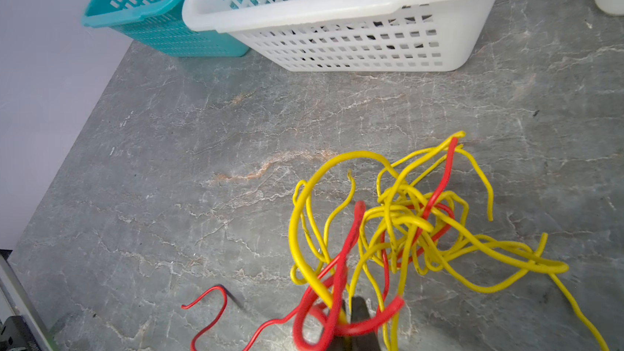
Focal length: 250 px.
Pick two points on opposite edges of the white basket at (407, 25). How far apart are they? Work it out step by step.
Physical size ≈ 23.2 cm
Opposite edges: (182, 14), (488, 14)
Size in pixels = 488 - 182 = 306 px
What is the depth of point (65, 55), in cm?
48.9
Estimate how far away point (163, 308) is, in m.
0.26
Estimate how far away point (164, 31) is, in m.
0.31
